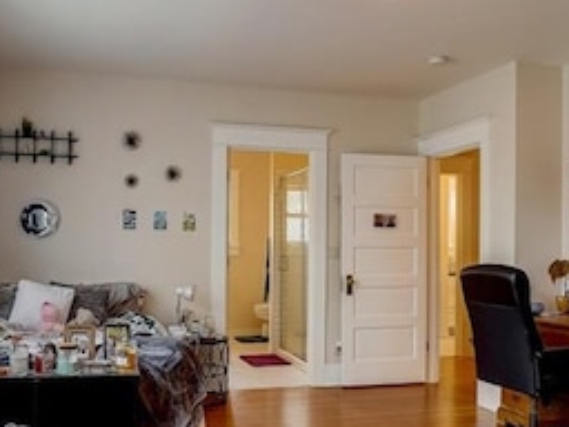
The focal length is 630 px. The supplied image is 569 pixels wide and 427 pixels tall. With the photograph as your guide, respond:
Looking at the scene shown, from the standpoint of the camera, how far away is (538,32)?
406cm

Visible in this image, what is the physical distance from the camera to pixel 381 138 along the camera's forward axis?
5.80 metres

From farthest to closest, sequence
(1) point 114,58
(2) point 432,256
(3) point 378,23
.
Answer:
(2) point 432,256, (1) point 114,58, (3) point 378,23

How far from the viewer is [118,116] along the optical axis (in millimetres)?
5150

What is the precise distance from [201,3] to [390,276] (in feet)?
9.75

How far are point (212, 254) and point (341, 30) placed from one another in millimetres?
2178

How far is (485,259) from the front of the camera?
493cm

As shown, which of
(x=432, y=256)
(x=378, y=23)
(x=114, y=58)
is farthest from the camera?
(x=432, y=256)

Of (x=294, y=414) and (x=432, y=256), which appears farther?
(x=432, y=256)

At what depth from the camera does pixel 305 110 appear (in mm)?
5589

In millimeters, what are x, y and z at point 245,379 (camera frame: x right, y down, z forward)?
(-367, 1559, 5770)

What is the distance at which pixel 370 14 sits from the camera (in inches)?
149

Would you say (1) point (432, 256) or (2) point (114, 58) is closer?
(2) point (114, 58)

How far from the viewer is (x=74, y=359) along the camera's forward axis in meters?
2.88

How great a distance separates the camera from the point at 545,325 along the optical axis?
4134mm

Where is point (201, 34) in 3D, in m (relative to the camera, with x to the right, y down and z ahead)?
(-0.54, -1.13, 4.10)

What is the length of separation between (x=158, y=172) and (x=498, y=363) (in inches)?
119

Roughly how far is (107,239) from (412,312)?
2.72 meters

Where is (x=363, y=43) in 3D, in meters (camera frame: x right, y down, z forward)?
(0.52, -1.12, 4.30)

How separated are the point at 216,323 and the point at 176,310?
1.15ft

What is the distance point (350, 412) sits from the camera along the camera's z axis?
4.55m

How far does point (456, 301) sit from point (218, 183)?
364 cm

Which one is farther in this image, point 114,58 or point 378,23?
point 114,58
